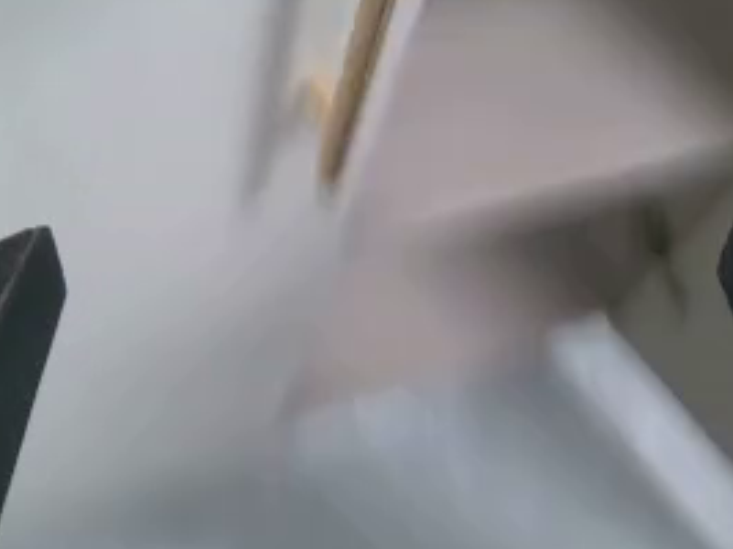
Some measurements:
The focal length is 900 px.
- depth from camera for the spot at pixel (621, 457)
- Approximately 90.6 centimeters.
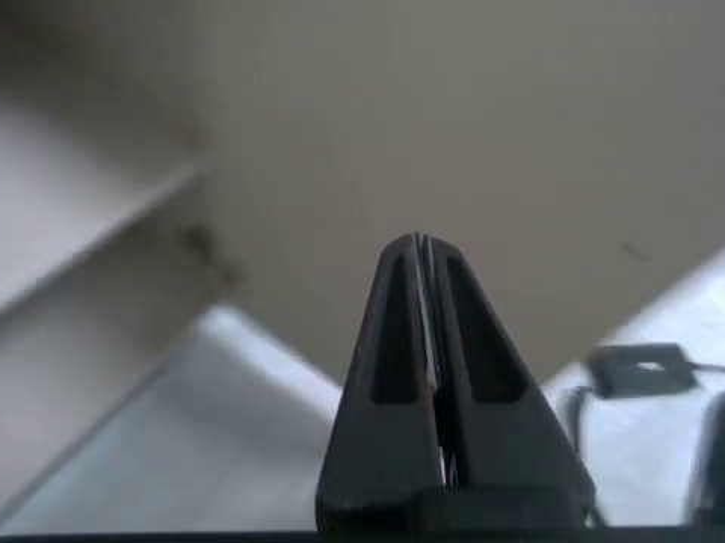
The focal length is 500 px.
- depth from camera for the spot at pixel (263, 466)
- Approximately 68.7 centimeters.
